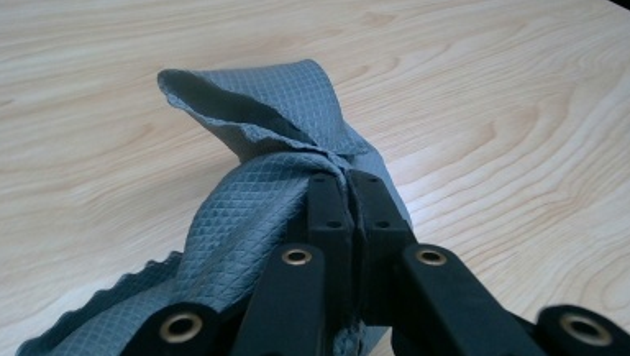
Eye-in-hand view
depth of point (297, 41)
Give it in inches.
12.4 inches
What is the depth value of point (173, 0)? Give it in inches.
13.2 inches
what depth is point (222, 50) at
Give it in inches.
11.6 inches
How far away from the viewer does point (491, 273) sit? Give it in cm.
19.2 centimetres
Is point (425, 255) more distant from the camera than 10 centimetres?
no
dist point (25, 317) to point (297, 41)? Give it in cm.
26.8 centimetres
